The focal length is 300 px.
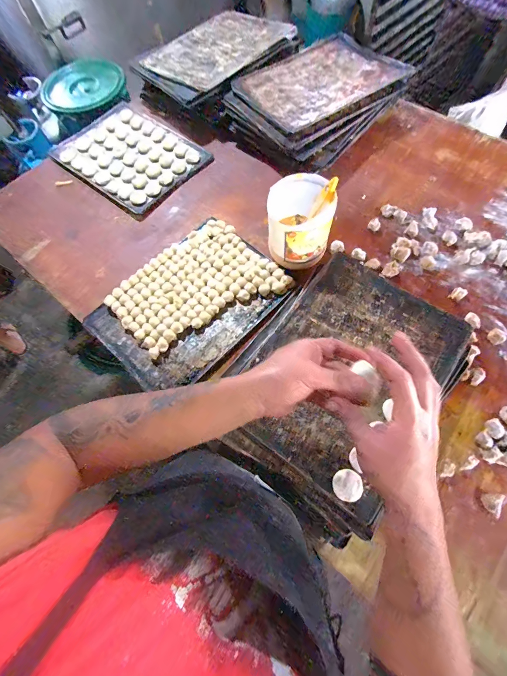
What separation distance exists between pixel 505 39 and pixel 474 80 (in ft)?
0.482

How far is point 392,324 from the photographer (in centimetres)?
62.7

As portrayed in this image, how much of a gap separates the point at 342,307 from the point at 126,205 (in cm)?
68.7

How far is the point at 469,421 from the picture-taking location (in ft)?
1.919

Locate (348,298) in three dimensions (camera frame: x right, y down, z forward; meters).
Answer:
(0.214, -0.088, 0.665)

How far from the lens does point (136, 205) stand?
874 mm

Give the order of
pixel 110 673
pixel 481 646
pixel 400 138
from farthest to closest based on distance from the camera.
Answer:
pixel 400 138 > pixel 481 646 > pixel 110 673

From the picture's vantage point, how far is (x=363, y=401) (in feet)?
1.062

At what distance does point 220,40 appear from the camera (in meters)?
1.028

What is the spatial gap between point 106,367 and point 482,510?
75.0 cm

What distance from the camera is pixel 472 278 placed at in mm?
725

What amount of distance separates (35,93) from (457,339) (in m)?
2.429

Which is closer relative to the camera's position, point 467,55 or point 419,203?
point 419,203

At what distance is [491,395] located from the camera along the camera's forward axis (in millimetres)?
606

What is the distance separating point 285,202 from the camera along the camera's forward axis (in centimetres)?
67.7

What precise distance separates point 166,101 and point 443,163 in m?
0.915

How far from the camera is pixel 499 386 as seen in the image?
2.018ft

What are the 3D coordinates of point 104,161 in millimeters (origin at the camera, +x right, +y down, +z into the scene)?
(-481, -570, 956)

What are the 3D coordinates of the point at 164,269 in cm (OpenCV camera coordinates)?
(-22.9, -17.6, 76.0)

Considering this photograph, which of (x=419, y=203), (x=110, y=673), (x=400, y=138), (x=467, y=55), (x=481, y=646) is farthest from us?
(x=467, y=55)

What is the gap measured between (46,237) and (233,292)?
556mm

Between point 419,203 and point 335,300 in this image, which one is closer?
point 335,300

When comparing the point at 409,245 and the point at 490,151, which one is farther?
the point at 490,151
